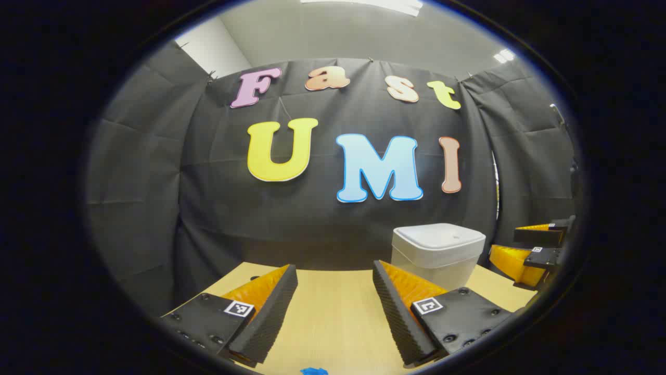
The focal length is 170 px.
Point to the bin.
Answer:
(439, 255)

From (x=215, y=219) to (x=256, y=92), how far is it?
57.7 centimetres

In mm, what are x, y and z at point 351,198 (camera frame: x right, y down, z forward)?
(59, 31, 483)

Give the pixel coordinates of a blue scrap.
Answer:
(314, 371)

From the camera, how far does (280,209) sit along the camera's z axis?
1.627ft

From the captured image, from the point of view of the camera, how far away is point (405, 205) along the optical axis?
0.489 meters

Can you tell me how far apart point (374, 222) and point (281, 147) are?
39.9 centimetres

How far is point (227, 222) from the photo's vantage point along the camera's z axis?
0.495m

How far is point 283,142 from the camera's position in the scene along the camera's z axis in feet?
1.642

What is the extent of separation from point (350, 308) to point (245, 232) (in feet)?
1.379

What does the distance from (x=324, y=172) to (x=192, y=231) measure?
23.94 inches

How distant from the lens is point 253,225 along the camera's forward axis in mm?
495

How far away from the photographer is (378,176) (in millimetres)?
481

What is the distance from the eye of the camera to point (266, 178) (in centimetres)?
49.2

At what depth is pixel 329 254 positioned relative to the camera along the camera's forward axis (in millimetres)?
496

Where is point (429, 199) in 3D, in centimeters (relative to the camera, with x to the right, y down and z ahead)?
(32.9, 3.9, 48.9)
